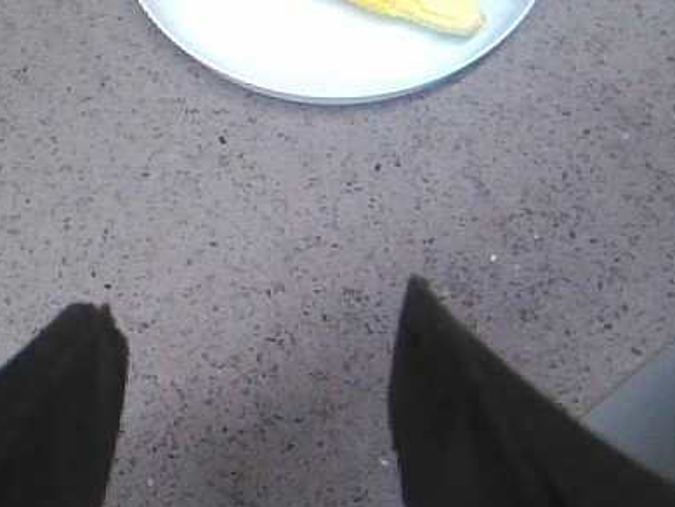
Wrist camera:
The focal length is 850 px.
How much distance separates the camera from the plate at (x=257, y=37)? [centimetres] I'd estimate 34.1 centimetres.
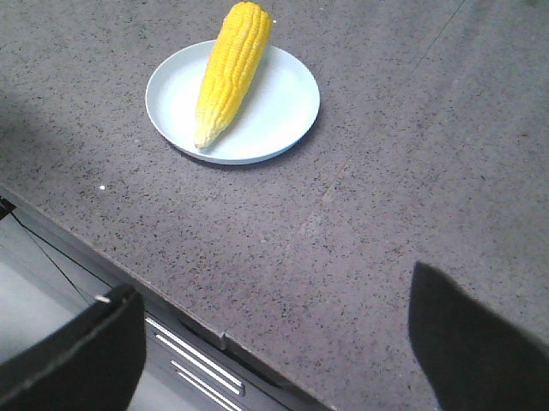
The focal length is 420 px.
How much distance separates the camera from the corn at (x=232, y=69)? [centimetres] I'd estimate 42.8 centimetres.
